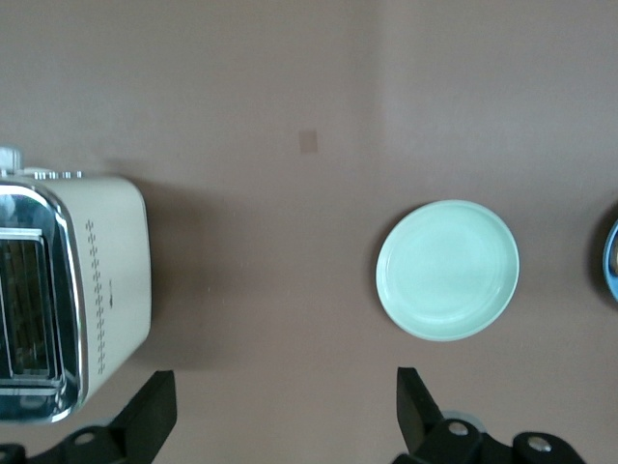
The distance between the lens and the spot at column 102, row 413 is 577 mm.
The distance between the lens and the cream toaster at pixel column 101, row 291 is 393 mm.
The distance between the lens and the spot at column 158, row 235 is 525 mm.
